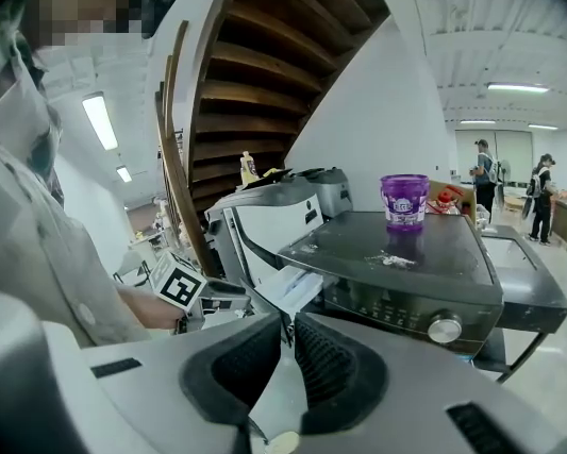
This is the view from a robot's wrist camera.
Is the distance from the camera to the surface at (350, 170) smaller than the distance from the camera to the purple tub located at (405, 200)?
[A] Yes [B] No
[B] No
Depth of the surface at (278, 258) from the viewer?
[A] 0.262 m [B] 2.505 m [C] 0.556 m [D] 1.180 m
[C] 0.556 m
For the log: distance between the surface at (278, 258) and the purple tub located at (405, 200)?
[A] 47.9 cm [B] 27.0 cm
[A] 47.9 cm
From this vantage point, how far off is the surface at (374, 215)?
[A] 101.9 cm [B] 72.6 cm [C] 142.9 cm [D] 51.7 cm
[B] 72.6 cm
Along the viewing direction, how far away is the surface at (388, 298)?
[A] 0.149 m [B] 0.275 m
[B] 0.275 m
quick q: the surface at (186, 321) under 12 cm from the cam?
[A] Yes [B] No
[B] No
